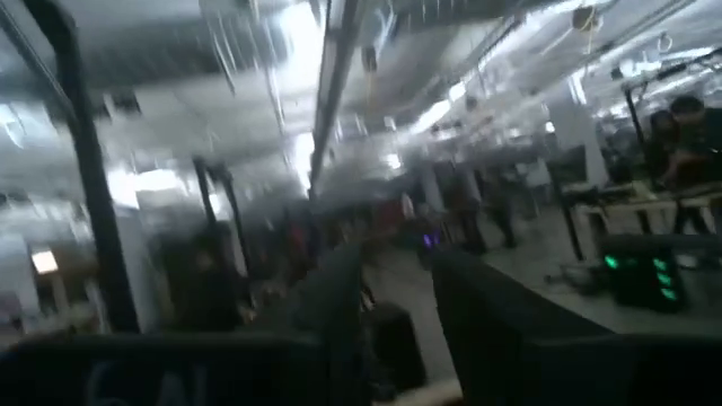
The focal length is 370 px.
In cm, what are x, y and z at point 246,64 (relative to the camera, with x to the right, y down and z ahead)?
(-98.6, -121.1, 321.0)

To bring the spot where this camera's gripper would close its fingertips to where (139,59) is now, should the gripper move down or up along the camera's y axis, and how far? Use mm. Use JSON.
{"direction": "up", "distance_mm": 1156}

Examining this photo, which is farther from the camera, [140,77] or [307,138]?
[307,138]

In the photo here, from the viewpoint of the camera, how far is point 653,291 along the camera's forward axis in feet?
11.789

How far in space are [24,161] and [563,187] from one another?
563.6cm

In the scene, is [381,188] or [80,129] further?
[381,188]

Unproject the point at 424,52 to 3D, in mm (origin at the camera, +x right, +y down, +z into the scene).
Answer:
(676, -1571, 3826)

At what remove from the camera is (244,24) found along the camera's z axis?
282.6cm

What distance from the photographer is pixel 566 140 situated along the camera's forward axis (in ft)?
14.758

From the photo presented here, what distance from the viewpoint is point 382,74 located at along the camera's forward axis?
13.231 feet

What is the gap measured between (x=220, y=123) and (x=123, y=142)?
3.174 feet

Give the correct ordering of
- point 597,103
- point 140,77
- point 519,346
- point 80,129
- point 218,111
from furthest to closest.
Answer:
1. point 597,103
2. point 218,111
3. point 140,77
4. point 80,129
5. point 519,346

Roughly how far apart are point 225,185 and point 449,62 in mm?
2859

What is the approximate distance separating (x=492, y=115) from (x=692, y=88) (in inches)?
79.41

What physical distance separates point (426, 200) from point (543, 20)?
2.452 meters

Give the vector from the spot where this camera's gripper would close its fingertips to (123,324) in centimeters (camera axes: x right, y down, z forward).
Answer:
(-49.0, 22.7, 63.4)

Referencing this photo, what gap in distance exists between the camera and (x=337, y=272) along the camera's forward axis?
89 mm

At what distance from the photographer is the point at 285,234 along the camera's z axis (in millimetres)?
4428

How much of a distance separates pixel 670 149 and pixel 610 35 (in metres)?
1.446

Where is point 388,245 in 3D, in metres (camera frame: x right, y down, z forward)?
(0.373, 0.536, 4.774)

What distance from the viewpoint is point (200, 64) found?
3.085 meters

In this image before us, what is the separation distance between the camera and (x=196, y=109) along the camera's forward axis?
3.580 metres

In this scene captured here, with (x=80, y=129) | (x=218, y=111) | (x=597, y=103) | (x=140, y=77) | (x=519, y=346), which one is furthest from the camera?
(x=597, y=103)

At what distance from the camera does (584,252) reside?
14.393 ft

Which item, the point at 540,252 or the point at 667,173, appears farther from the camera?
the point at 540,252

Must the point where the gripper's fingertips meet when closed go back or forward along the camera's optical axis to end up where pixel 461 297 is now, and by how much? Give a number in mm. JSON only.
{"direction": "back", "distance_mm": 25}

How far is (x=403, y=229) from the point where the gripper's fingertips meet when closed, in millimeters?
4778
